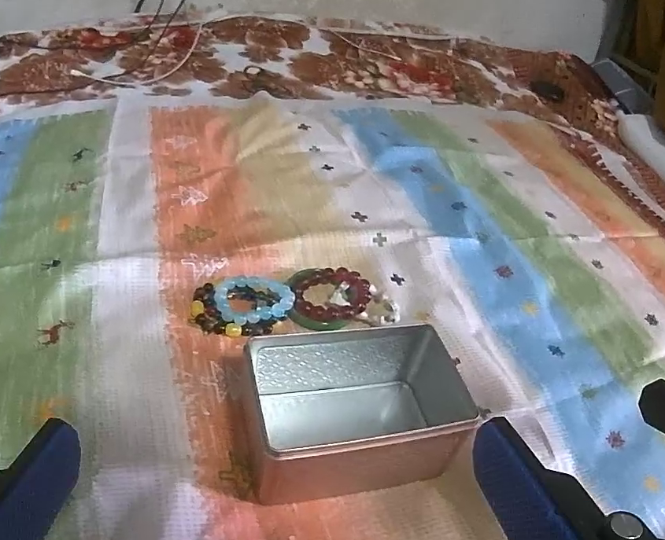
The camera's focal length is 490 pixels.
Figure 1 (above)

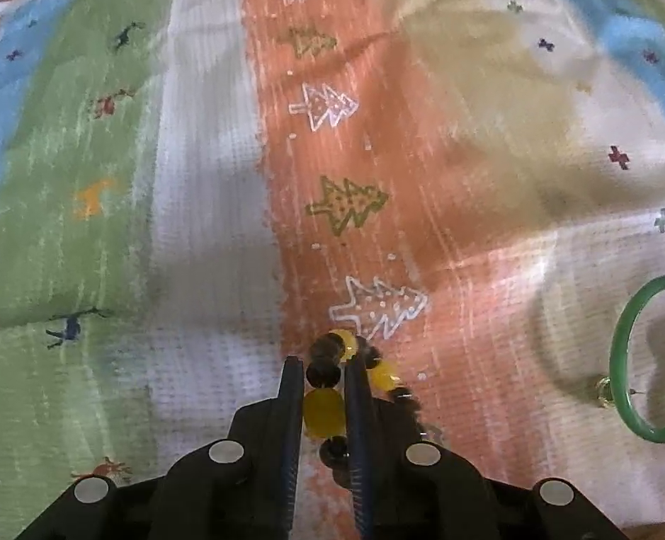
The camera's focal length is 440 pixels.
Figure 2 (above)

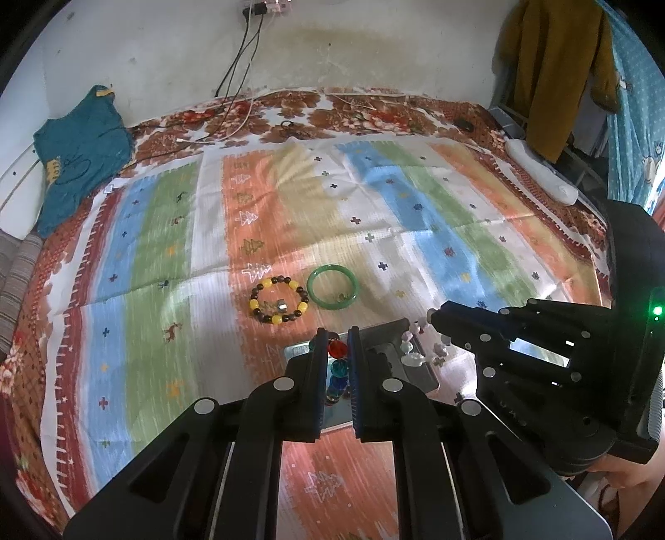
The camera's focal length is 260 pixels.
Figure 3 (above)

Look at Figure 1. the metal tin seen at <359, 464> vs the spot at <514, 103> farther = The spot at <514, 103>
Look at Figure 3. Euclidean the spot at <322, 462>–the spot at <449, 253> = 38.9 cm
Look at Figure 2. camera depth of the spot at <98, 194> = 22.3 cm
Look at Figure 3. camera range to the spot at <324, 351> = 9.9 cm
